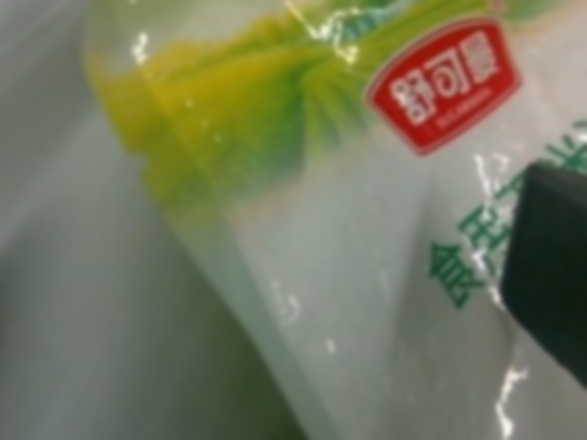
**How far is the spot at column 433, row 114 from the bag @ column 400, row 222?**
about 22 mm

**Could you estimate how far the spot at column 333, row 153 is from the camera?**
about 109 mm

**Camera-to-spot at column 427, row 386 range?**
about 101 mm

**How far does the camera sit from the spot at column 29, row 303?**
about 99 mm

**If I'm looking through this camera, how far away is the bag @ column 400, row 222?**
about 109 mm

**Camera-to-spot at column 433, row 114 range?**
about 115 mm

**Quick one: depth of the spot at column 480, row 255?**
about 103 mm

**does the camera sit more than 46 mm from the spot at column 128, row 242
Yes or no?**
yes

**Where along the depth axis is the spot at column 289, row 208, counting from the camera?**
about 104 mm

